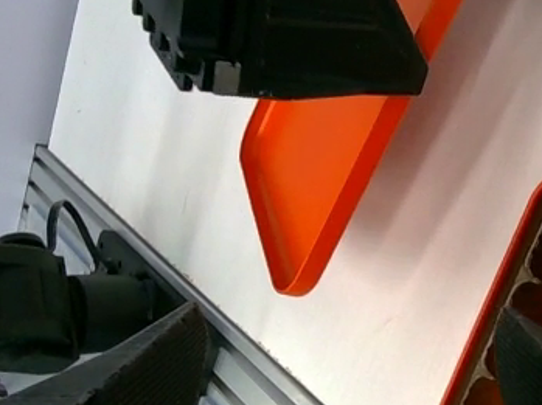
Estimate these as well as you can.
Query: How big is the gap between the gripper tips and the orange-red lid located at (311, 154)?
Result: Distance is 7.6 inches.
